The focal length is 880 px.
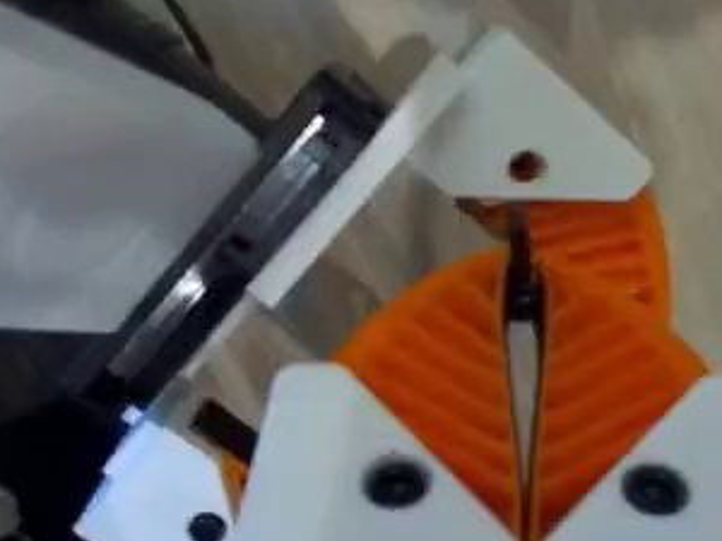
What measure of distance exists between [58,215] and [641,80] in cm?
26.3

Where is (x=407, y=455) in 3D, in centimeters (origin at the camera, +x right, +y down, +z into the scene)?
(0.8, 3.0, 14.2)

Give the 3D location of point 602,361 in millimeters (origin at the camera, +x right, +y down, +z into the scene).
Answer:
(45, 17, 161)

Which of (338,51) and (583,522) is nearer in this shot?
(583,522)

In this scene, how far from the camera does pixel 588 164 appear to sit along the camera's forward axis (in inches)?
8.25

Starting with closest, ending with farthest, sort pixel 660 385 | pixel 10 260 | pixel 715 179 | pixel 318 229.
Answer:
pixel 660 385 → pixel 10 260 → pixel 318 229 → pixel 715 179

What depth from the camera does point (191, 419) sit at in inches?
9.52

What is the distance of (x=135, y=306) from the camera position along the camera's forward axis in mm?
214

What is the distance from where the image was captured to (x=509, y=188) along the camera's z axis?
21.3 centimetres

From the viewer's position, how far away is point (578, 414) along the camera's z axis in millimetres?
155

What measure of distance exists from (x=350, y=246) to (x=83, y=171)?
23.7 centimetres

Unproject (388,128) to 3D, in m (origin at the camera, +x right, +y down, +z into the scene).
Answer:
(0.006, -0.032, 0.198)

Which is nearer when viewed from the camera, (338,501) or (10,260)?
(338,501)

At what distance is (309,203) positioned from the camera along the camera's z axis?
0.204 meters

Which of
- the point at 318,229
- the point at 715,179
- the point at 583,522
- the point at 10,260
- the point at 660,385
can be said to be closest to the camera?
the point at 583,522

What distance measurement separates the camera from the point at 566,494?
0.458 feet

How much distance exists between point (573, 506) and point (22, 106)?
11.2 centimetres

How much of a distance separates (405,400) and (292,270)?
60 mm

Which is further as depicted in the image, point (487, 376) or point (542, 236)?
point (542, 236)

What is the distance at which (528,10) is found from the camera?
36.0 cm

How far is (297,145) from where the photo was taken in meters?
0.204

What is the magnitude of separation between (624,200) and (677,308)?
7.69 inches

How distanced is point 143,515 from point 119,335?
0.055 m
